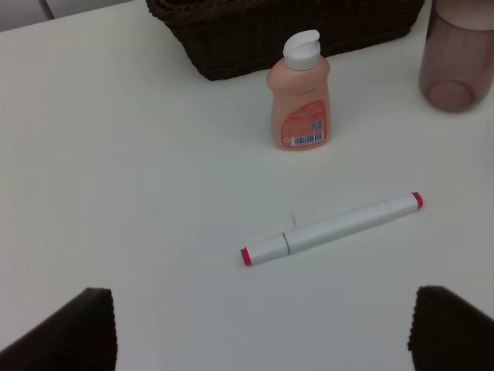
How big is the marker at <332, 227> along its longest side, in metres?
Looks like 0.156 m.

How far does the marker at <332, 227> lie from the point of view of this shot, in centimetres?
Somewhere near 38.4 cm.

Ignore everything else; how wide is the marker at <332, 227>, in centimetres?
1.7 cm or so.

